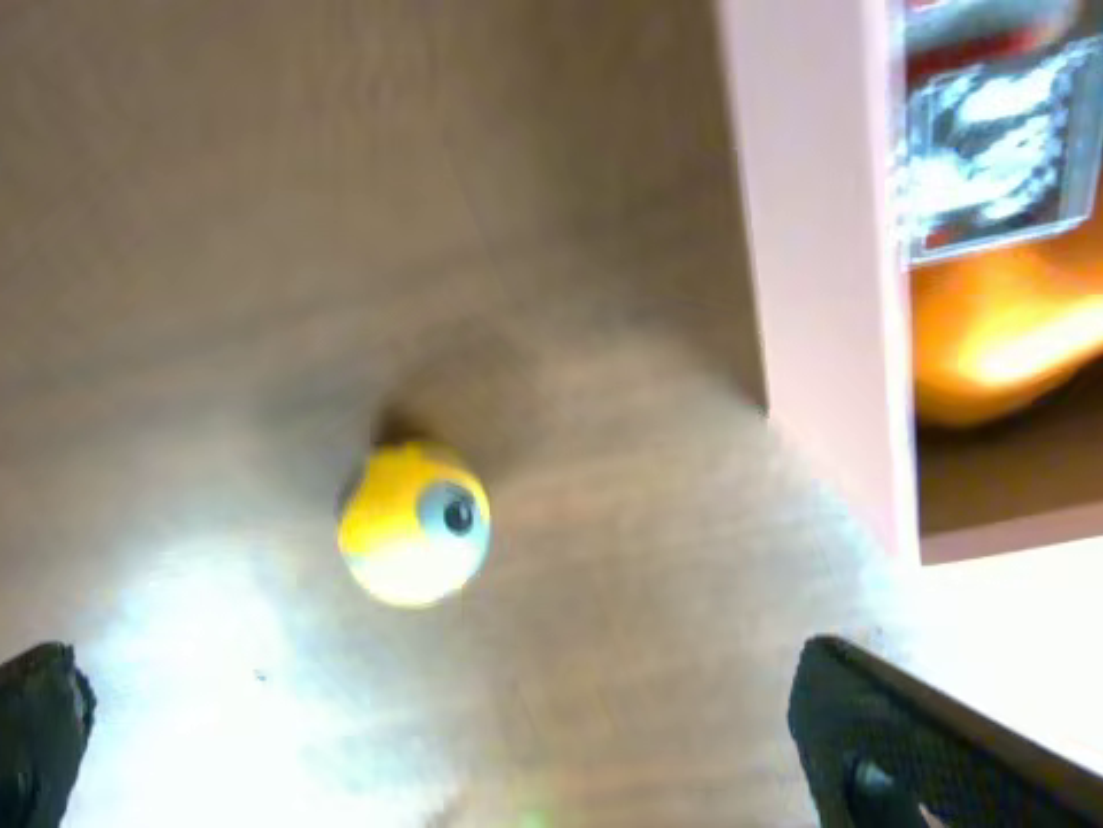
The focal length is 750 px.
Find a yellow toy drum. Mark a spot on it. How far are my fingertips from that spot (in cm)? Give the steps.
Where the fingertips would meet: at (438, 680), depth ≈ 9.5 cm
Yellow toy drum: at (414, 507), depth ≈ 26.1 cm
Ahead = object depth − fingertip depth = 26.1 − 9.5 = 16.6 cm
Right of the fingertips ≈ -1.0 cm
Down from the fingertips ≈ -0.2 cm
Total distance = √(ahead² + right² + down²) = √(16.6² + (-1.0)² + (-0.2)²) = 16.6 cm
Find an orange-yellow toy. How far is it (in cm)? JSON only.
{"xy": [1037, 307], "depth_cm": 20.7}
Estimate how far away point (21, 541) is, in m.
0.34
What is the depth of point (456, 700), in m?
0.36
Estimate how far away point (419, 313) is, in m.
0.28
